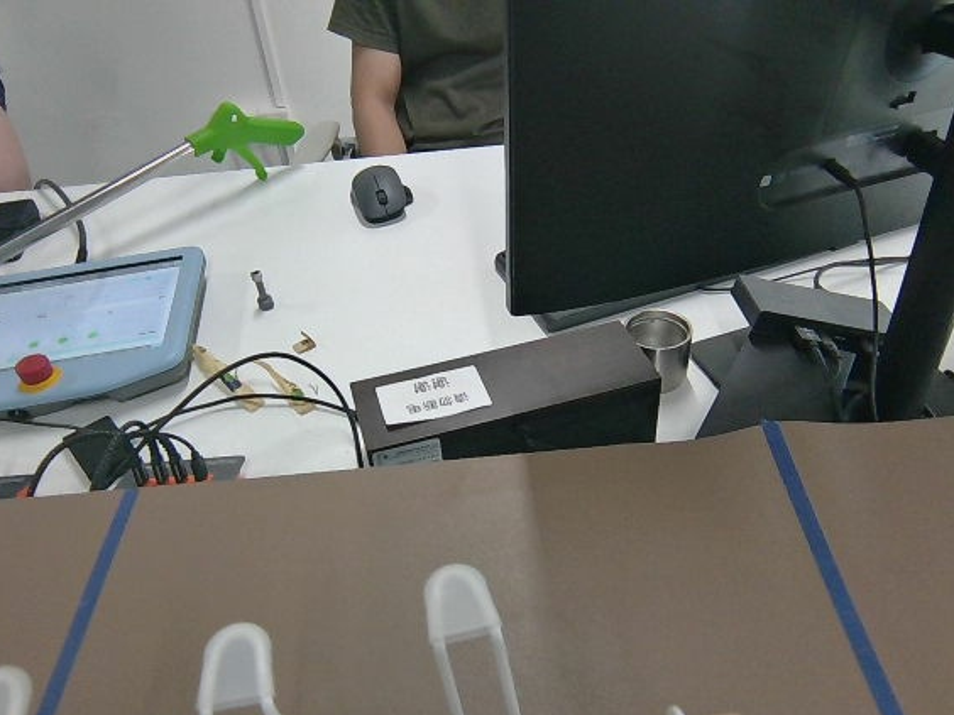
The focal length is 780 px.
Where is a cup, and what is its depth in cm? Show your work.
Location: (660, 333)
Opposite edges: (648, 309), (686, 375)
Size in pixels = sqrt((686 - 648)**2 + (375 - 309)**2) = 76 px
Actual size ~ 6.8 cm
Distance from the camera = focal length * actual size / size in pixels = 780 * 6.8 / 76 = 69.8 cm
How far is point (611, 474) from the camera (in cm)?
47.1
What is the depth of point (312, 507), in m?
0.468
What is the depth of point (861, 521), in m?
0.430
